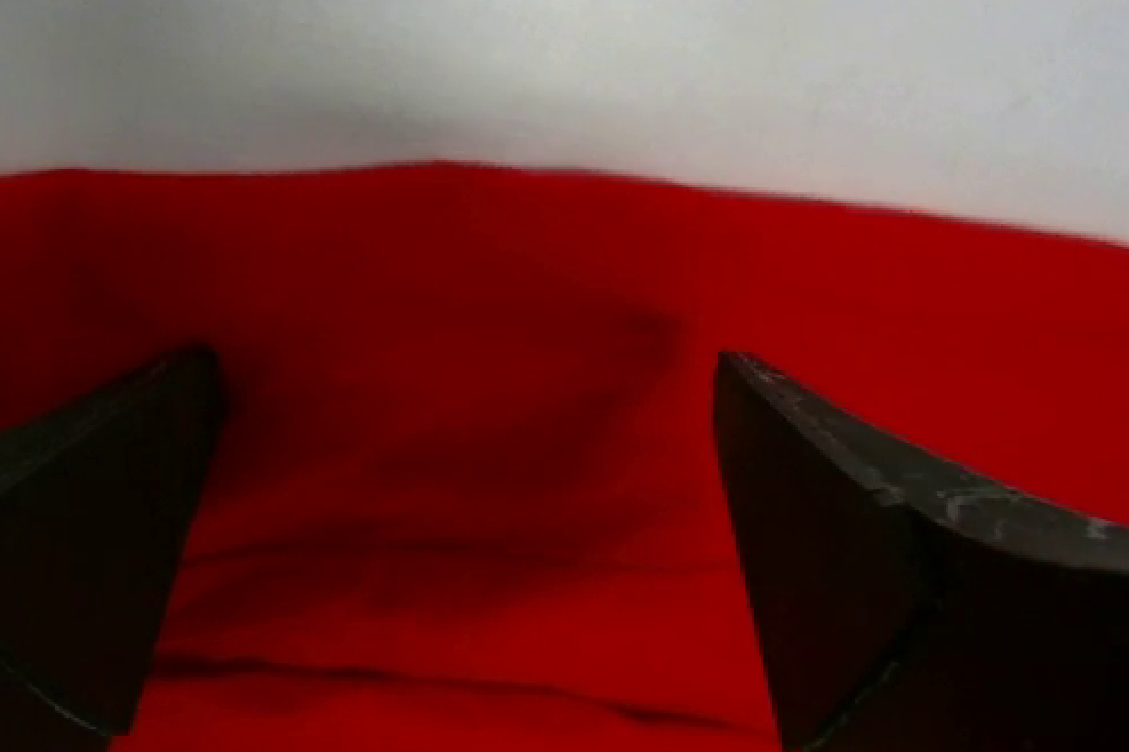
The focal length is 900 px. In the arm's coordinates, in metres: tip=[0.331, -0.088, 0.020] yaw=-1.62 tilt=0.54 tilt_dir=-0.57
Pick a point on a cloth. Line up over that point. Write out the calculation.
Cloth: at (458, 593)
Where the gripper would land: (450, 356)
Gap right in the picture ~ -0.001 m
Gap up in the picture ~ -0.049 m
Picture right, in the arm's axes = (cos(yaw), sin(yaw)) = (cos(-1.62), sin(-1.62)) = (-0.049, -0.999)
Picture up, in the arm's axes = (-sin(yaw), cos(yaw)) = (0.999, -0.049)
Move = gap right * picture right + gap up * picture up = -0.001 * (-0.049, -0.999) + (-0.049) * (0.999, -0.049) = (-0.049, 0.003) m
New position = tip + move = (0.331, -0.088) + (-0.049, 0.003) = (0.282, -0.085) m
Length of the move = sqrt((-0.049)**2 + 0.003**2) = 0.049 m
Lined up to begin with (within 0.02 m)? 0.049 >= 0.02, so no
